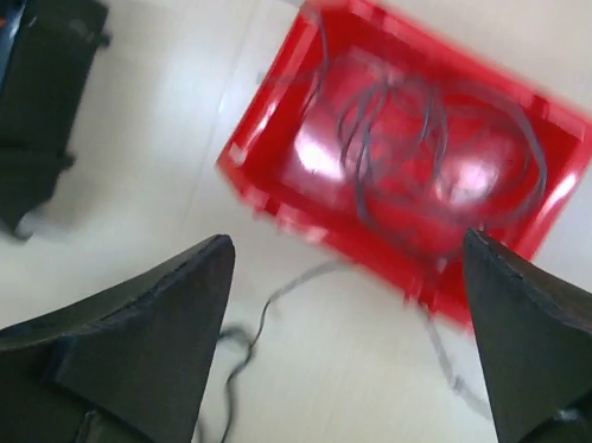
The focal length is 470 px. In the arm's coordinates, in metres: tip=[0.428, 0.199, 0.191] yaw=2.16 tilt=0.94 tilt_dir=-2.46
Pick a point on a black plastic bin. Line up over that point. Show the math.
Black plastic bin: pixel (50, 37)
Spot straight below the gripper: (384, 227)
Gap right in the picture ≈ -0.189 m
Gap up in the picture ≈ 0.113 m
Picture right, in the arm's axes = (cos(yaw), sin(yaw)) = (cos(2.16), sin(2.16)) = (-0.556, 0.831)
Picture up, in the arm's axes = (-sin(yaw), cos(yaw)) = (-0.831, -0.556)
Move = gap right × picture right + gap up × picture up = -0.189 × (-0.556, 0.831) + 0.113 × (-0.831, -0.556) = (0.011, -0.220) m
Target = tip + move = (0.428, 0.199) + (0.011, -0.220) = (0.439, -0.021) m
Length of the move = √(0.011² + (-0.220)²) = 0.220 m
Lined up before moving (within 0.02 m)? 0.220 ≥ 0.02, so no
